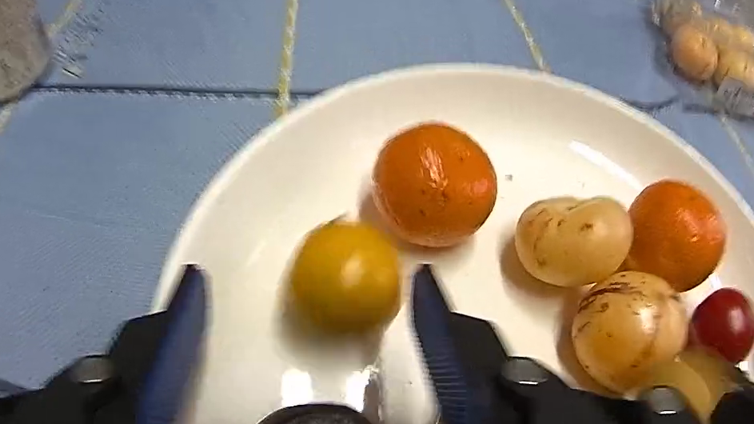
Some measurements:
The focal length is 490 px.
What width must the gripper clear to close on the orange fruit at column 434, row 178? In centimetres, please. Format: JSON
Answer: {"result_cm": 4}
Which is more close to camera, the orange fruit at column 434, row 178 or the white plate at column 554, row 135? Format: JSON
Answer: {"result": "orange fruit"}
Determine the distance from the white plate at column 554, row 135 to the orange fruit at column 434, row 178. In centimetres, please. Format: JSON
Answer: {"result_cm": 9}
